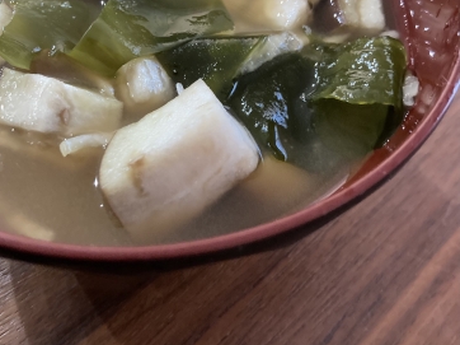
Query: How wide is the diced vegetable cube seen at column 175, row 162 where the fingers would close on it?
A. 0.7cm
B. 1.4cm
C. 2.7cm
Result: C
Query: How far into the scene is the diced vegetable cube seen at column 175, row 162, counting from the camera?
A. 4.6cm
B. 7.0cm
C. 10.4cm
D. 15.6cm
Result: D
